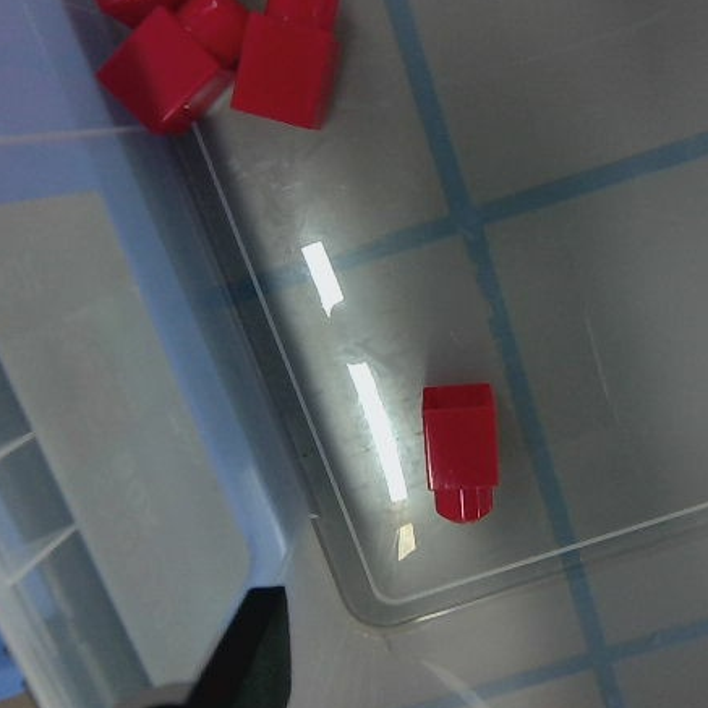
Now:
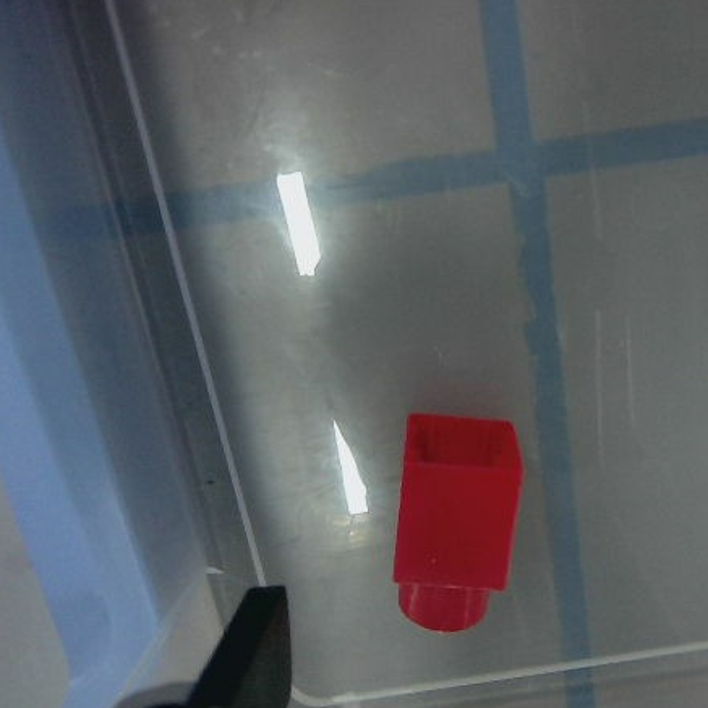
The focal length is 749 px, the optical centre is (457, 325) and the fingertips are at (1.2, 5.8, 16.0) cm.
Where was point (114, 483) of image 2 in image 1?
[251, 454]
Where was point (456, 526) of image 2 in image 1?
[462, 447]
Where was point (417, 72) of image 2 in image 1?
[395, 177]
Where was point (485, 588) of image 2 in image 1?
[488, 486]
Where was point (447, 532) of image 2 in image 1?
[457, 451]
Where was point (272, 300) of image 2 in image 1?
[328, 329]
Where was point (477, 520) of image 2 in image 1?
[474, 441]
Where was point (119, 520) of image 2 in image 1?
[256, 480]
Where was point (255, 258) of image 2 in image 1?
[314, 304]
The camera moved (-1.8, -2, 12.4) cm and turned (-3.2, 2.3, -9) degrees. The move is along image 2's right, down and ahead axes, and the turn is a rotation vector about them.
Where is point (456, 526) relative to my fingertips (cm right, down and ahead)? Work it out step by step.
In image 1: (462, 447)
Lens distortion: small
Corrected for the turn = (462, 447) rotated by (3.2, -2.3, 9) degrees = (416, 402)
Parallax in y = 402 - 526 = -124 px
Pixels from centre = 402 - 325 = 77 px
Depth = (focal length * move down - pixels from centre * move ahead) / parallax = (749 * (-2) - 77 * 12.4) / (-124) = (-1498 - 954.8) / (-124) = -2452.8 / (-124) = 19.8 cm
Right of the camera = (x - centre x) * depth / focal length = (456 - 457) * 19.8 / 749 = 0.0 cm
Down from the camera = (y - centre y) * depth / focal length = (526 - 325) * 19.8 / 749 = 5.3 cm
Offset = (right, down, depth) - fingertips = (0.0, 5.3, 19.8) - (1.2, 5.8, 16.0) = (-1.2, -0.5, 3.8) cm
Would closing now pinch that exact spot? no
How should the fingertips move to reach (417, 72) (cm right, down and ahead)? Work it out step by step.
In image 1: (395, 177)
Lens distortion: small
Corrected for the turn = (395, 177) rotated by (3.2, -2.3, 9) degrees = (391, 122)
Parallax in y = 122 - 72 = 50 px
Pixels from centre = 122 - 325 = -203 px
Depth = (focal length * move down - pixels from centre * move ahead) / parallax = (749 * (-2) - (-203) * 12.4) / 50 = (-1498 - (-2517.2)) / 50 = 1019.2 / 50 = 20.4 cm
Right of the camera = (x - centre x) * depth / focal length = (417 - 457) * 20.4 / 749 = -1.1 cm
Down from the camera = (y - centre y) * depth / focal length = (72 - 325) * 20.4 / 749 = -6.9 cm
Offset = (right, down, depth) - fingertips = (-1.1, -6.9, 20.4) - (1.2, 5.8, 16.0) = (-2.3, -12.7, 4.4) cm
Would closing now pinch that exact spot? no
